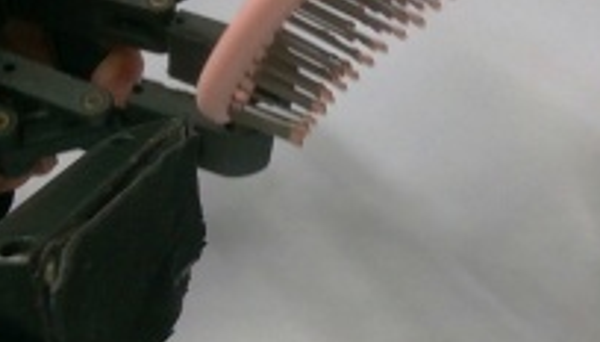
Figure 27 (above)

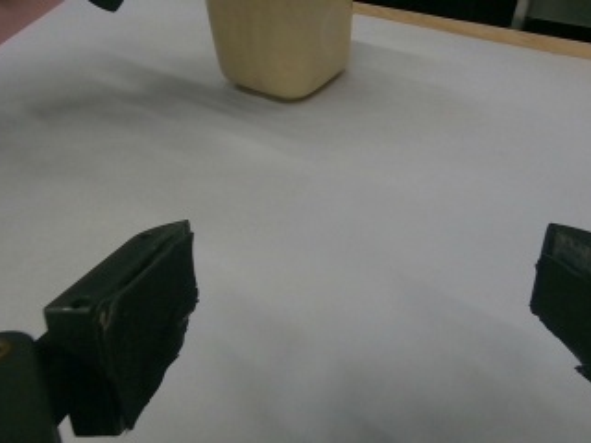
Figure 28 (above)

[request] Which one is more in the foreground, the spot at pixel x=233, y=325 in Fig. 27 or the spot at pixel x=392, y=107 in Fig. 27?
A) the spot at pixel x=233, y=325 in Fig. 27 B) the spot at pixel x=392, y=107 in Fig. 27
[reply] A)
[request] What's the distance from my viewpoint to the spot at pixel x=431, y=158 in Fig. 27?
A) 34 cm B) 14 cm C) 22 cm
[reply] A)
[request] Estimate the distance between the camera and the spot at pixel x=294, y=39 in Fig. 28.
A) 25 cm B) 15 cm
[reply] A)
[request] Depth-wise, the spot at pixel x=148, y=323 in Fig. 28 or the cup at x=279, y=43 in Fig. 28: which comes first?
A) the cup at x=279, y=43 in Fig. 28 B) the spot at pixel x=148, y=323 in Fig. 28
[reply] B)
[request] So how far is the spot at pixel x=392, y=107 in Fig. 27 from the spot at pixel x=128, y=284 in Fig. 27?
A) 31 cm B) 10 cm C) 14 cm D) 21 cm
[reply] A)
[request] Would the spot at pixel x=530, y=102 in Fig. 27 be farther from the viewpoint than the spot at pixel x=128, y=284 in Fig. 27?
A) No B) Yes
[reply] B)
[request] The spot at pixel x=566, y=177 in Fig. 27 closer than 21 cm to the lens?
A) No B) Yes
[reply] A)
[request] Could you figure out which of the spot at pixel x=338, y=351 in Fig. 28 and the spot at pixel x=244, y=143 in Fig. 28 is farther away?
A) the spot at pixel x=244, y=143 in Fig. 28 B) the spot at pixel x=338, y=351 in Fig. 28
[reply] A)
